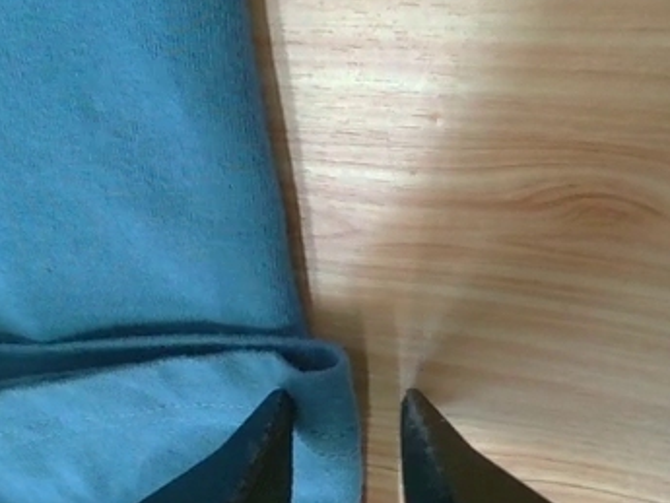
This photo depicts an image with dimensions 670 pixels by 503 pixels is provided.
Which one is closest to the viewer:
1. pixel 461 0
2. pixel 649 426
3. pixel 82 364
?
pixel 461 0

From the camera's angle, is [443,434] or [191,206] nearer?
[443,434]

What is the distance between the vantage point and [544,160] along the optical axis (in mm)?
114

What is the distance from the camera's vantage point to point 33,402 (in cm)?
16.5

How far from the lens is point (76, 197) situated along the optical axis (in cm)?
14.0

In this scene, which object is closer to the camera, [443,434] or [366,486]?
[443,434]

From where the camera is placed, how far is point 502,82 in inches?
4.36

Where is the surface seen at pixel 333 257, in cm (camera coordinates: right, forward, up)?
(0.0, 13.8, -0.1)

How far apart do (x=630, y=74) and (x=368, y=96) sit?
0.039 metres

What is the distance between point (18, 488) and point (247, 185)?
0.125 m

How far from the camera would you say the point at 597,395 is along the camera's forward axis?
0.131 m

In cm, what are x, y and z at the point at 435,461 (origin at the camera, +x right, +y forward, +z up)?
(1.4, 10.0, -2.8)

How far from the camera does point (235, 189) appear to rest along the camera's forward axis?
0.131 m

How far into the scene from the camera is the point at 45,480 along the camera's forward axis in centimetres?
19.3

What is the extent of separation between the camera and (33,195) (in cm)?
14.2

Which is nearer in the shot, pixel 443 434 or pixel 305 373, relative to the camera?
pixel 443 434

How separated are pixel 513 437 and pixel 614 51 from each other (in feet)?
0.247

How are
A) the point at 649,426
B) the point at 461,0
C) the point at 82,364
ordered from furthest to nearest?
the point at 82,364 > the point at 649,426 > the point at 461,0

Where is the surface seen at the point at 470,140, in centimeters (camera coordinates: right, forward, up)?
(2.1, 11.7, 1.7)

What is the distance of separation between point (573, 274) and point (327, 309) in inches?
1.87

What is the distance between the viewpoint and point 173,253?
14.0 cm

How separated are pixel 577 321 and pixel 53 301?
4.03 inches
